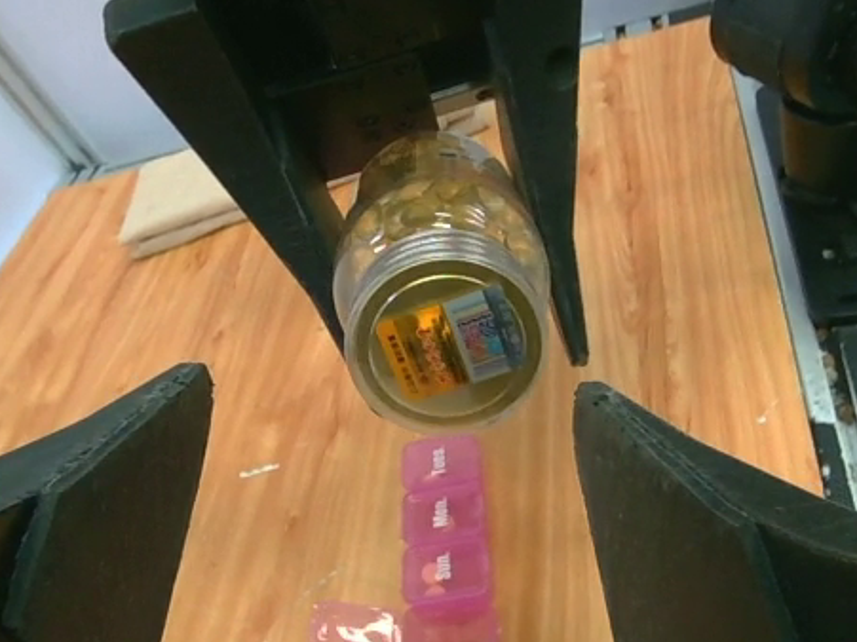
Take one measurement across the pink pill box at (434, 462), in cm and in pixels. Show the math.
True span ≈ 4.1 cm
Opposite edges: (402, 466), (481, 458)
Span in the image = √((481 - 402)² + (466 - 458)²) = 79 px
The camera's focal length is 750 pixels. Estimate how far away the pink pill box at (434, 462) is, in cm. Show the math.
Distance = focal length × true span / span in the image = 750 × 4.1 / 79 = 38.9 cm
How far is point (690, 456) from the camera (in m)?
0.10
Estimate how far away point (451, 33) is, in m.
0.18
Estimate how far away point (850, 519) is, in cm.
8.0
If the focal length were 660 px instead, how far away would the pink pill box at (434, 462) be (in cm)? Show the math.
Distance = focal length × true span / span in the image = 660 × 4.1 / 79 = 34.3 cm
